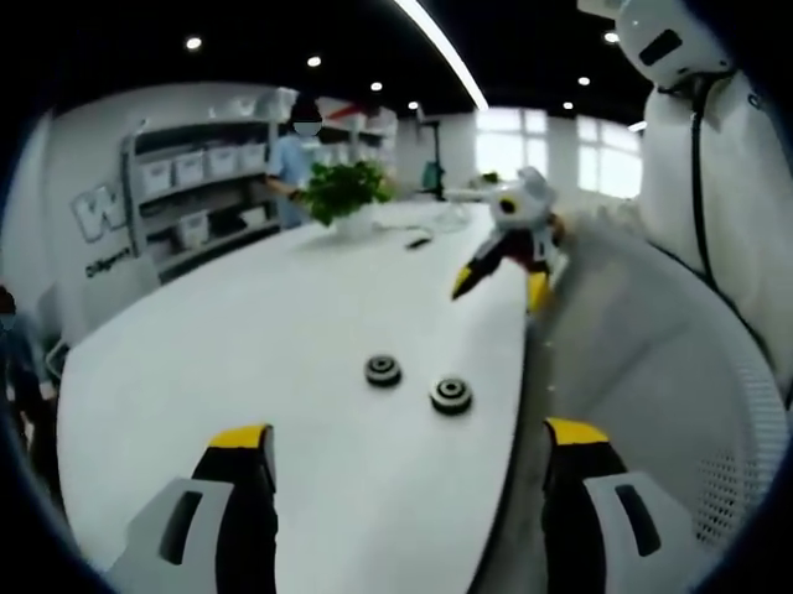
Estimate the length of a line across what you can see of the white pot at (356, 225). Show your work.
Actual size ≈ 13.7 cm
Edge pixels: (339, 233), (372, 217)
Apparent size = √((372 - 339)² + (233 - 217)²) = 37 px
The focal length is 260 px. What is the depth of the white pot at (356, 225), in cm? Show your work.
Distance from the camera = focal length × actual size / apparent size = 260 × 13.7 / 37 = 96.3 cm
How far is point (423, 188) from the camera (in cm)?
208.7
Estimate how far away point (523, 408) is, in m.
0.264
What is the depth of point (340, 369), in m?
0.319
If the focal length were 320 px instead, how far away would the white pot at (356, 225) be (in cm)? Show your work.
Distance from the camera = focal length × actual size / apparent size = 320 × 13.7 / 37 = 118.5 cm
